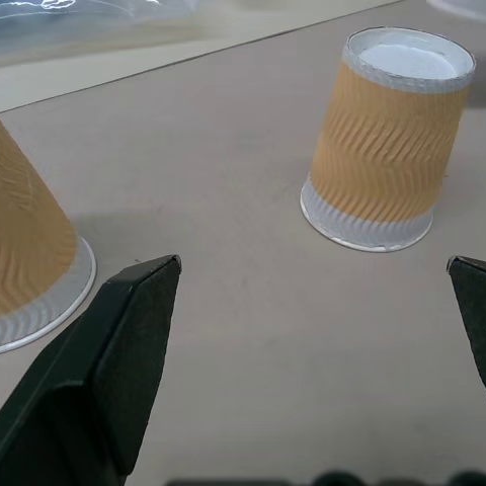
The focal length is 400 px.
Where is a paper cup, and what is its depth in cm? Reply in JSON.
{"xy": [369, 194], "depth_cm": 18.6}
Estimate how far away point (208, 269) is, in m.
0.197
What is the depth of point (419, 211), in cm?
20.0
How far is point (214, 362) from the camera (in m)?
0.164
